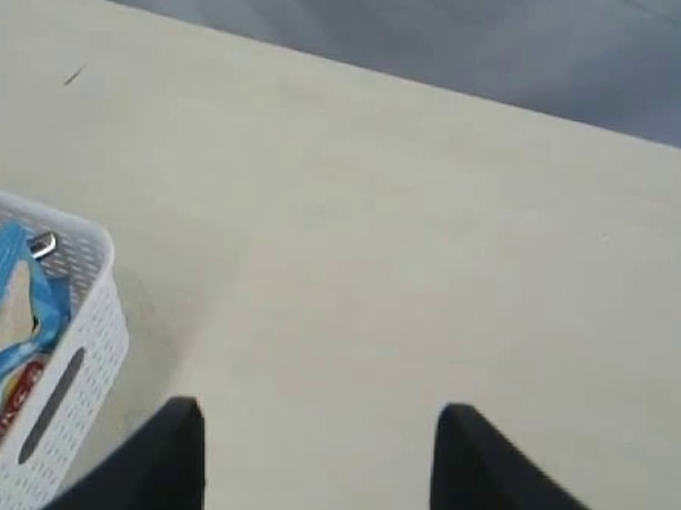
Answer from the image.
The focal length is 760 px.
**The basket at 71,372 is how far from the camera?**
32.6 centimetres.

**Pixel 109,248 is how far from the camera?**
32.0 centimetres.

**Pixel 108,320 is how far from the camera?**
35.1 centimetres.

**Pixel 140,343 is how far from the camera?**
39.9 centimetres.

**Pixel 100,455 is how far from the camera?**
36.7 centimetres.

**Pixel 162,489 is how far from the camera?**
9.0 centimetres.

